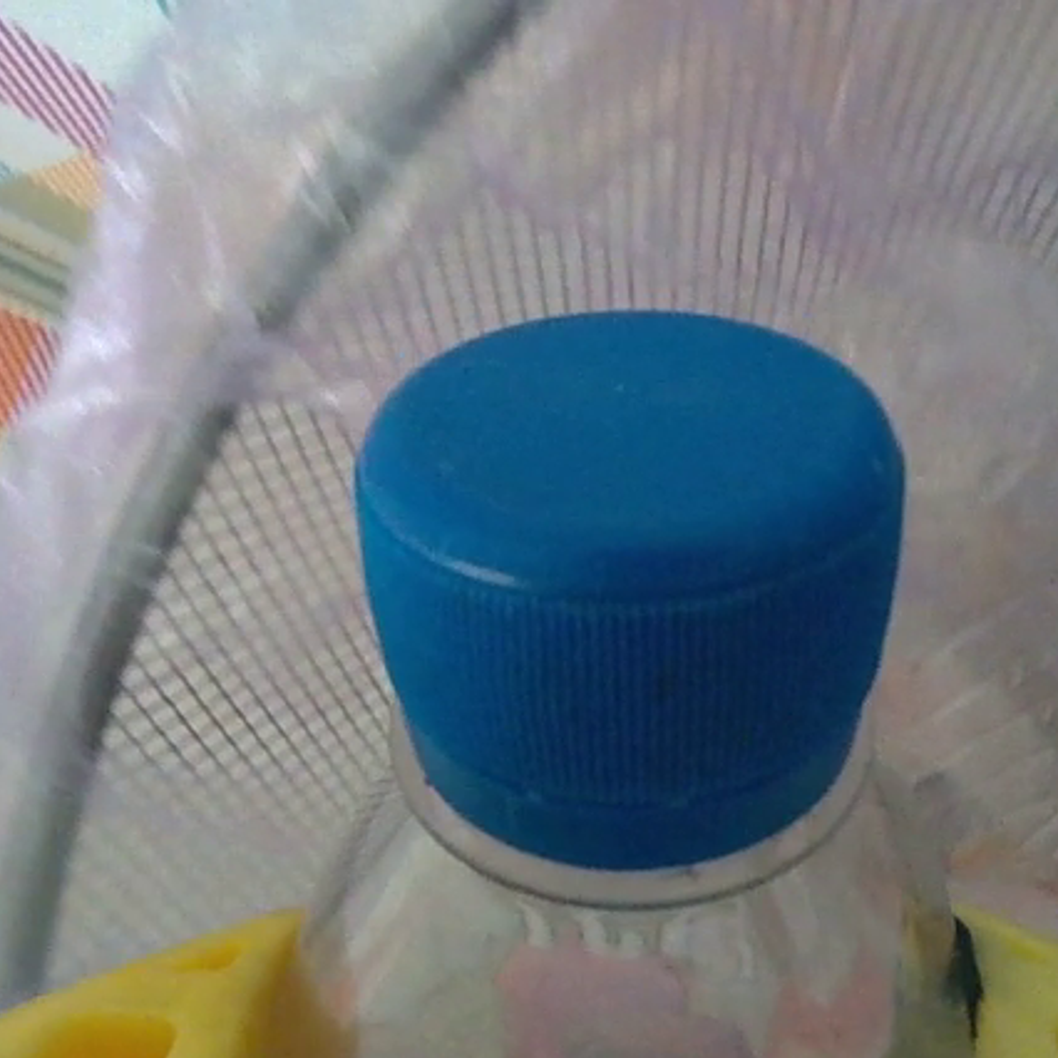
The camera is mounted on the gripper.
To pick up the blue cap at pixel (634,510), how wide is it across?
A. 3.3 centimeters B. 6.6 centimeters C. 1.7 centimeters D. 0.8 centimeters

A

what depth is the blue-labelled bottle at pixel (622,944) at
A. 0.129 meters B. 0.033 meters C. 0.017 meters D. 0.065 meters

D

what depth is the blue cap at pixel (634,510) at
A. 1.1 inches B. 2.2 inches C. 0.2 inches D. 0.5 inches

B

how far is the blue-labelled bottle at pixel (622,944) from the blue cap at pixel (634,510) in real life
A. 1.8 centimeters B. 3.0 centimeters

B

